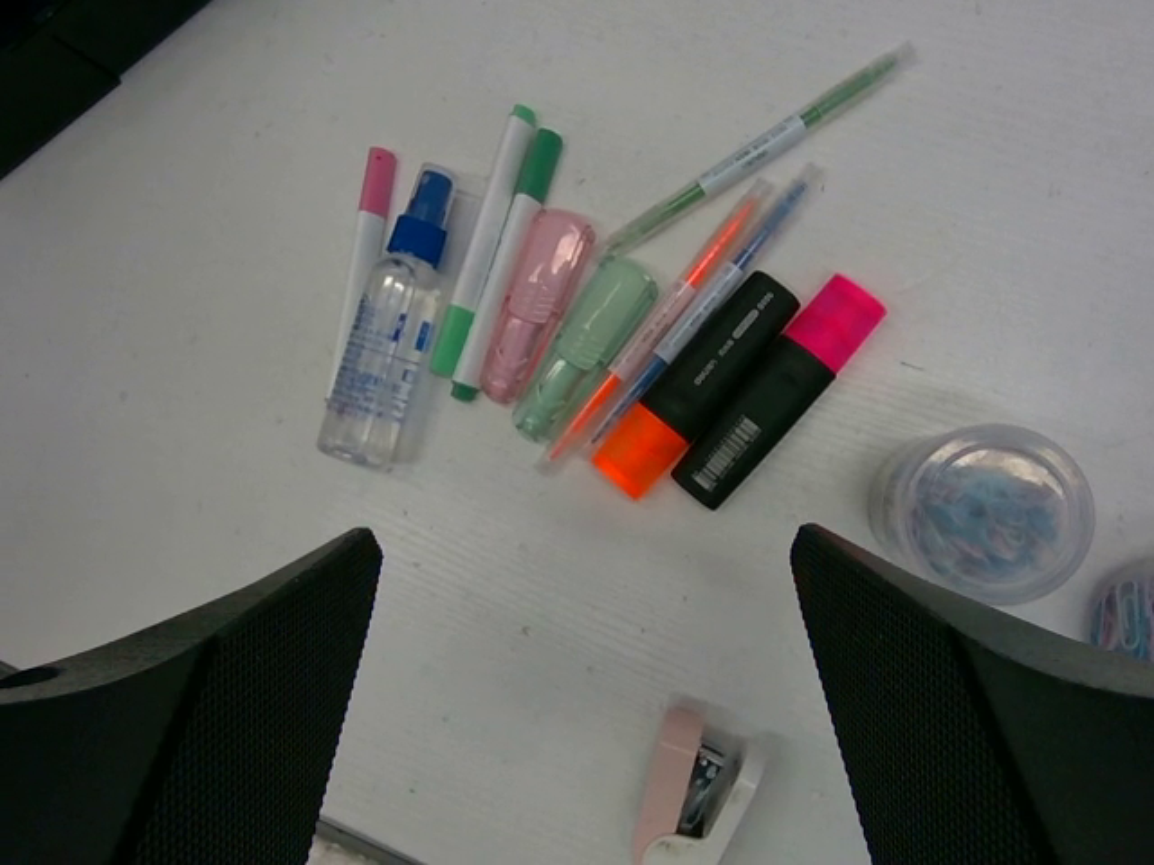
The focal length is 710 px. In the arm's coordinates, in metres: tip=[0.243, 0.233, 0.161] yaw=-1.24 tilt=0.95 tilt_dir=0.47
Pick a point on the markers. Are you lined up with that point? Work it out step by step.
Markers: pixel (740, 386)
Where the gripper would land, going straight down: (658, 505)
Error right in the picture ≈ 0.033 m
Error up in the picture ≈ 0.048 m
Picture right, in the arm's axes = (cos(yaw), sin(yaw)) = (cos(-1.24), sin(-1.24)) = (0.325, -0.946)
Picture up, in the arm's axes = (-sin(yaw), cos(yaw)) = (0.946, 0.325)
Move = error right × picture right + error up × picture up = 0.033 × (0.325, -0.946) + 0.048 × (0.946, 0.325) = (0.056, -0.016) m
New position = tip + move = (0.243, 0.233) + (0.056, -0.016) = (0.299, 0.217) m
Distance to move = √(0.056² + (-0.016)²) = 0.058 m
Lined up (within 0.02 m)? 0.058 ≥ 0.02, so no
